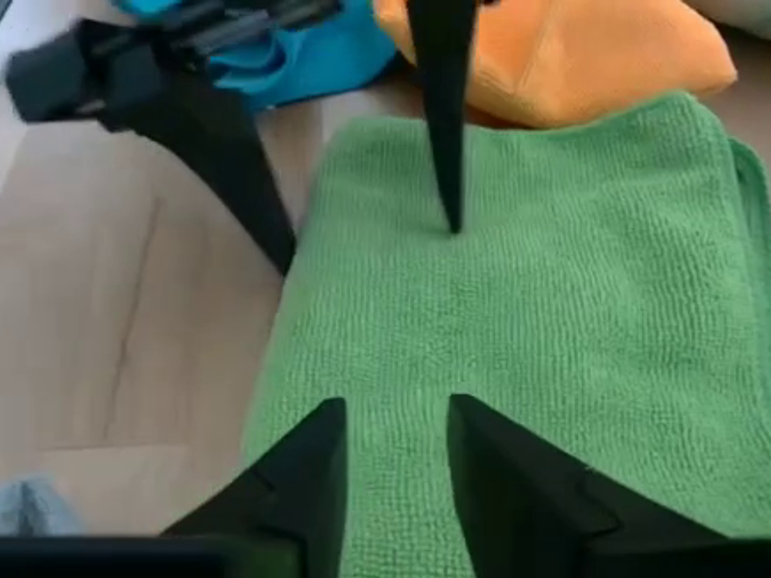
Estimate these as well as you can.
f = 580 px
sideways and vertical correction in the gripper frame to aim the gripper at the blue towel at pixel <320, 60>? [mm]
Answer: Left: 21mm, up: 77mm
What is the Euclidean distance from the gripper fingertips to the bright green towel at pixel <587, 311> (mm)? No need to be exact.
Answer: 109mm
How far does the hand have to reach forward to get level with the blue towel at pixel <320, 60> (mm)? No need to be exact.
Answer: 214mm
